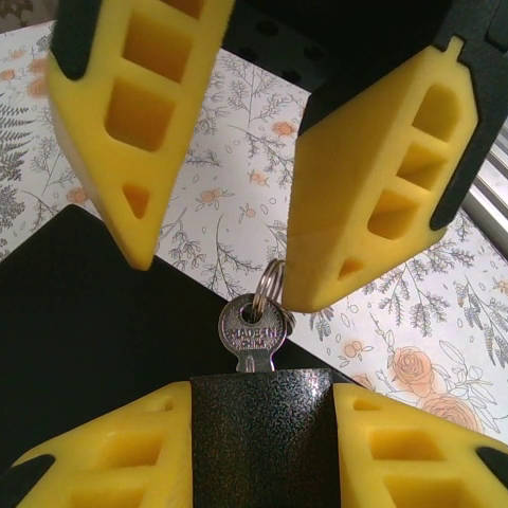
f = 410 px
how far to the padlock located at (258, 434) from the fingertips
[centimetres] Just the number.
1.2

